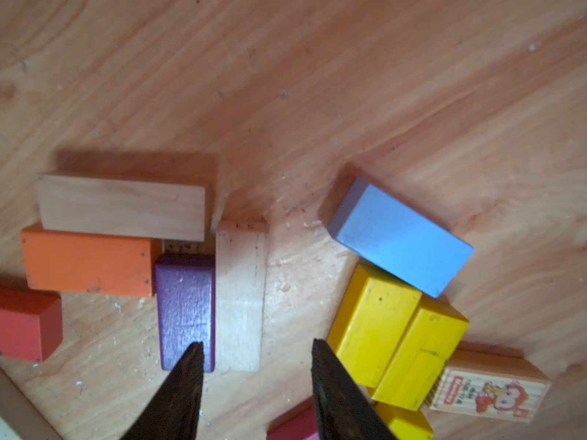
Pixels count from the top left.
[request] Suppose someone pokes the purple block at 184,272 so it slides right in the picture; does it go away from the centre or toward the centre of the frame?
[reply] toward the centre
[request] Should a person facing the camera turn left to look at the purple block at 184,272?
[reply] no
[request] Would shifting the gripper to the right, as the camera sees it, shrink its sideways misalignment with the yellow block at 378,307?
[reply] yes
